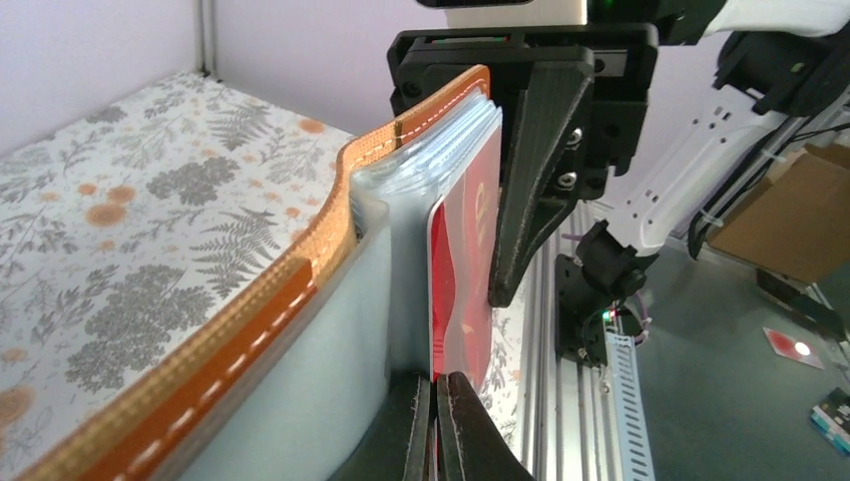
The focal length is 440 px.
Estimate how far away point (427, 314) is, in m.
0.09
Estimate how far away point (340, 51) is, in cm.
79.1
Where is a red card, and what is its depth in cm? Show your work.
Location: (789, 348)
Opposite edges: (768, 339), (820, 359)
Span in pixels = sqrt((820 - 768)^2 + (359 - 339)^2) = 56 px
True span ≈ 8.9 cm
Depth = focal length * true span / span in pixels = 440 * 8.9 / 56 = 69.9 cm
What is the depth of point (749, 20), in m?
0.29
